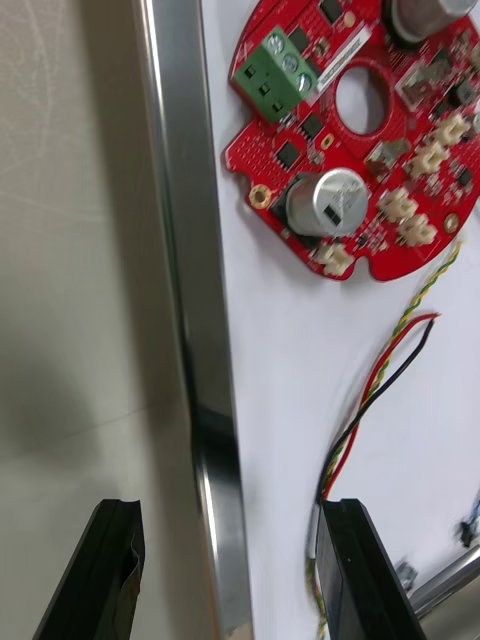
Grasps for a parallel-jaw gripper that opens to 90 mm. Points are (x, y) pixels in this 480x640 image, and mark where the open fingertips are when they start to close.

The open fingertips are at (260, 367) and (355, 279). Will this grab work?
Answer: No

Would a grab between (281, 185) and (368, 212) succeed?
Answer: Yes

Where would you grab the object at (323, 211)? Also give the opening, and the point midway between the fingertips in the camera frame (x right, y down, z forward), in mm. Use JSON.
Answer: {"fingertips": [[323, 272], [330, 124]], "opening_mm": 40, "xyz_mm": [27, -33, 111]}

